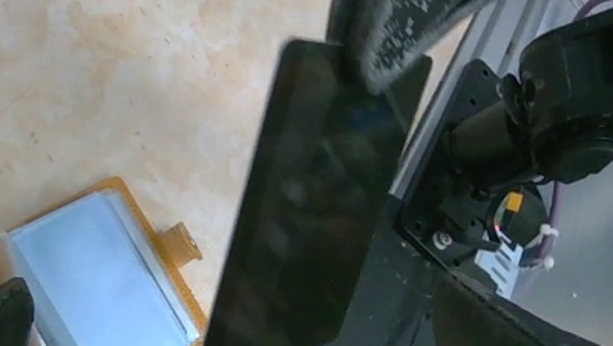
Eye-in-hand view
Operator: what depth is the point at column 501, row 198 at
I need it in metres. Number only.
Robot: 0.523
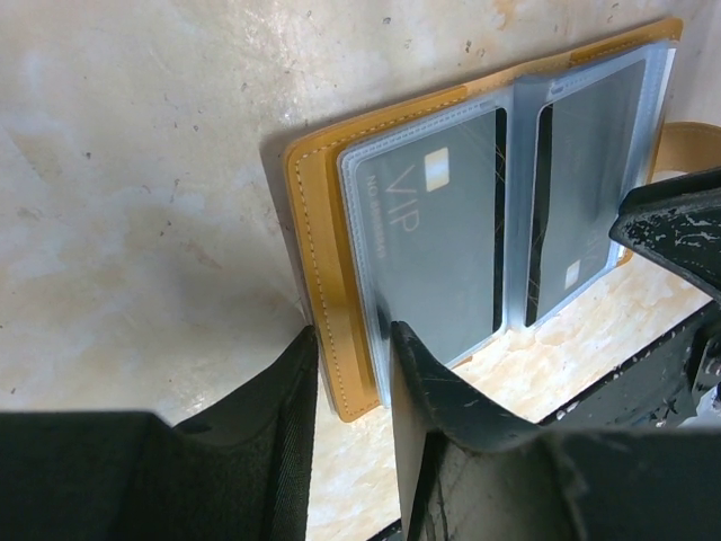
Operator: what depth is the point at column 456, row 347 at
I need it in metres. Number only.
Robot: 0.177
